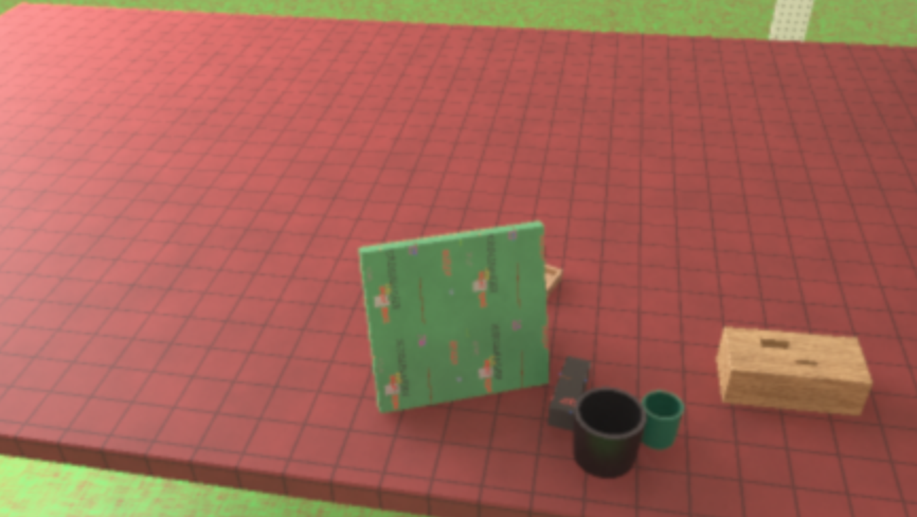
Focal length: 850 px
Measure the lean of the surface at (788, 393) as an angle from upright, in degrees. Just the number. 0
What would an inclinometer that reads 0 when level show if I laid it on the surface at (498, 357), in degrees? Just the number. 76
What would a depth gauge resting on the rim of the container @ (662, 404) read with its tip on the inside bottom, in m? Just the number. 0.033
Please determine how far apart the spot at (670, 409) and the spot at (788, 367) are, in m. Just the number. 0.112
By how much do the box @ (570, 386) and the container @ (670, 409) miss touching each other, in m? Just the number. 0.052
